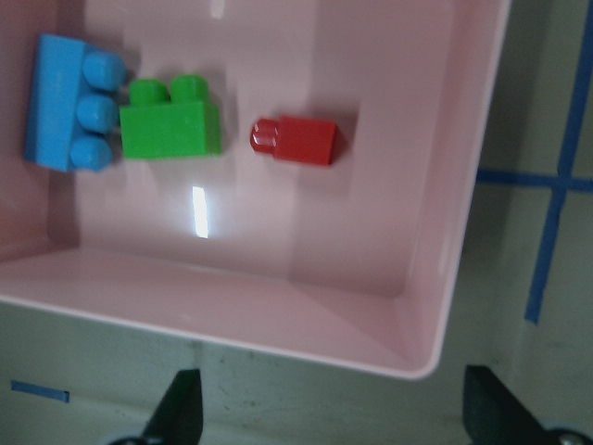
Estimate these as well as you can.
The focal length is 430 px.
Query: Want to know: the red block seen at (297, 139) or the blue block seen at (72, 111), nearer the gripper tips? Tell me briefly.
Result: Nearer: the red block
Query: Before grasping the pink box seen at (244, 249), what lateral and vertical alignment move is needed? Tell me briefly.
Result: You'd go 5.6cm to the left and 1.6cm up.
Query: If the gripper moves 8.2cm in the direction it points, is it still short of the green block seen at (163, 127), or not?
Result: Yes
